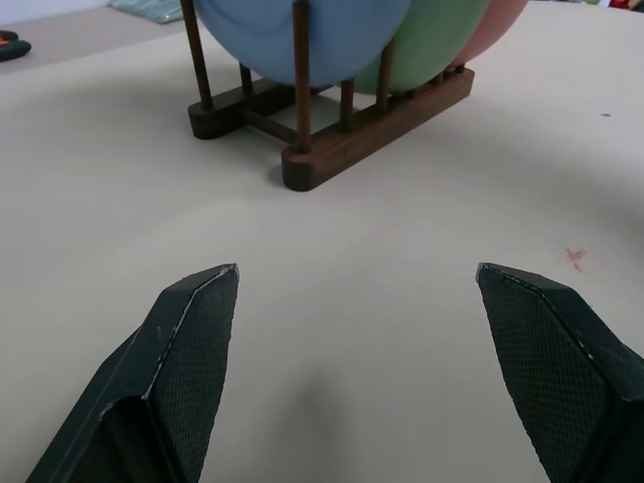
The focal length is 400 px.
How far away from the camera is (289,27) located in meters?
0.203

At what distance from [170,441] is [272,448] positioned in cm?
6.7

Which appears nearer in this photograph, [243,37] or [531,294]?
[531,294]

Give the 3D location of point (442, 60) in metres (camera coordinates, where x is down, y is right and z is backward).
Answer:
(-0.118, 0.077, -0.256)

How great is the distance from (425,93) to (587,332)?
27.3 cm

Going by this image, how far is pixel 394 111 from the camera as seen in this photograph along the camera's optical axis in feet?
0.911

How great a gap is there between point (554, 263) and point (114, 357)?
0.194 meters

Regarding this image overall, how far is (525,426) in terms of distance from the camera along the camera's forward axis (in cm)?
8.1

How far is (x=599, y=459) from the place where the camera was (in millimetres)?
61

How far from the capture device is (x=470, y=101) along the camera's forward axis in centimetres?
34.1

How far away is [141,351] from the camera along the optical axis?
64 millimetres

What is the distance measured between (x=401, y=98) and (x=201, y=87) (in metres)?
0.143

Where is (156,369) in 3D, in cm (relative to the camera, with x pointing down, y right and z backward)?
(1.9, -2.5, -6.0)

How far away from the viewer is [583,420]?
0.063 m

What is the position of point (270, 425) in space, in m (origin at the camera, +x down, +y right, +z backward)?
(0.058, -0.017, -0.126)

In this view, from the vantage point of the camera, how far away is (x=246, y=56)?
24.2cm

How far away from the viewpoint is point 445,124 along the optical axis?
307 mm

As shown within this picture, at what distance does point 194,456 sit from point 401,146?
0.815 feet

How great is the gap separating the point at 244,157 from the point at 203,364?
0.680 feet

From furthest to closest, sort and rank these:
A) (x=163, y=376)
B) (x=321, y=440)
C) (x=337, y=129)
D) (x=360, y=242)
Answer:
1. (x=337, y=129)
2. (x=360, y=242)
3. (x=321, y=440)
4. (x=163, y=376)

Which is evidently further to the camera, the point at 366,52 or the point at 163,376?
the point at 366,52

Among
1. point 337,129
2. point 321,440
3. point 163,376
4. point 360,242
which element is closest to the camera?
point 163,376
